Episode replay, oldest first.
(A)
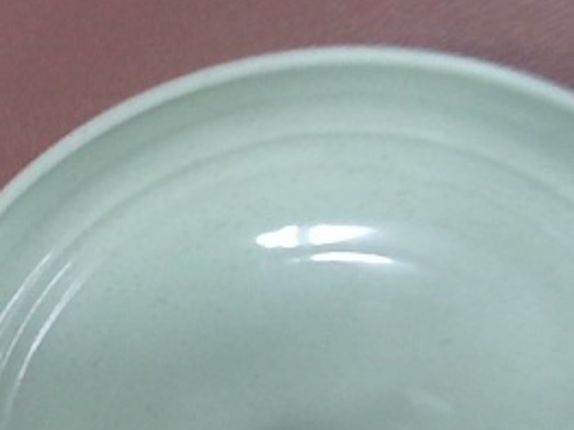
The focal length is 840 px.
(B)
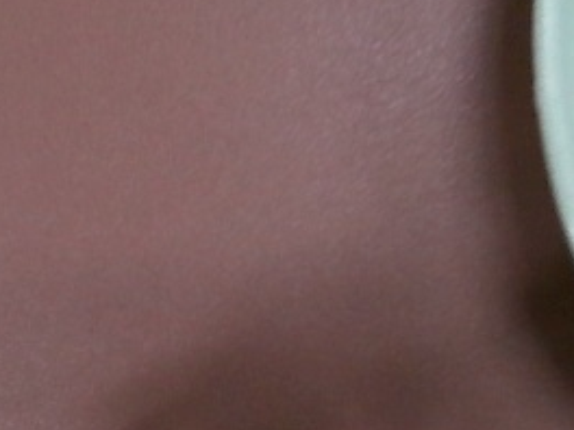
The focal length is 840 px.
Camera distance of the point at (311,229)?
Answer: 0.166 metres.
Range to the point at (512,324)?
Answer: 0.163 metres.
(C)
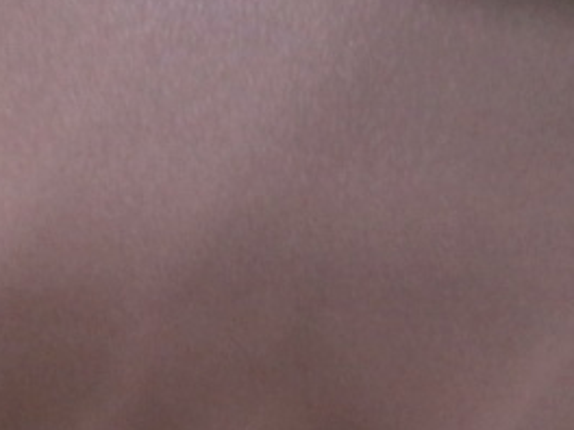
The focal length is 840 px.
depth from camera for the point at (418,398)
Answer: 0.153 metres.
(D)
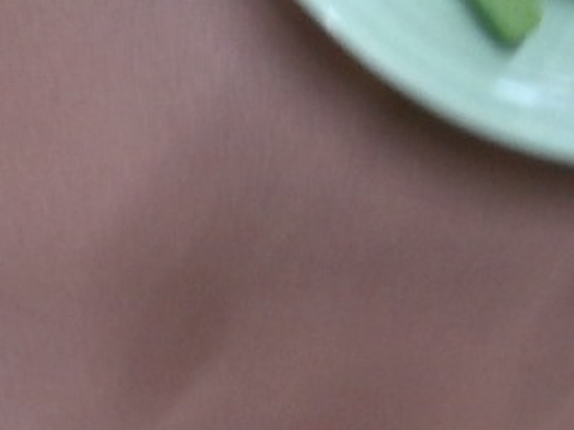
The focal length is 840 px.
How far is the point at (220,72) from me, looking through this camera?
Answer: 0.195 metres.
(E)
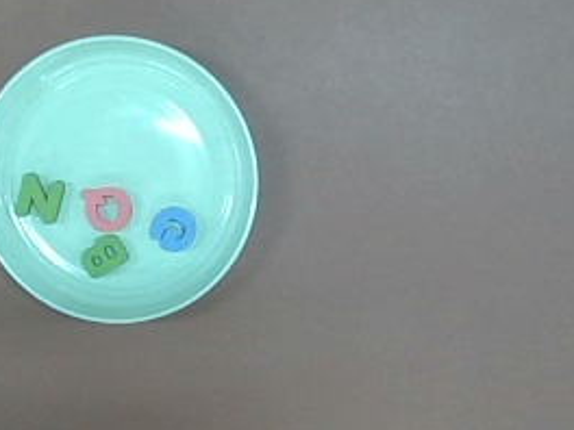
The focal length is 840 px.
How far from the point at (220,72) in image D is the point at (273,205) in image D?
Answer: 0.032 metres.
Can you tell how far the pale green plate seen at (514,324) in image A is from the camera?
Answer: 0.184 metres.
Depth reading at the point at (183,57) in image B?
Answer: 0.168 metres.
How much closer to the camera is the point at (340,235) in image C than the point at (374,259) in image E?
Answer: 0.469 metres.
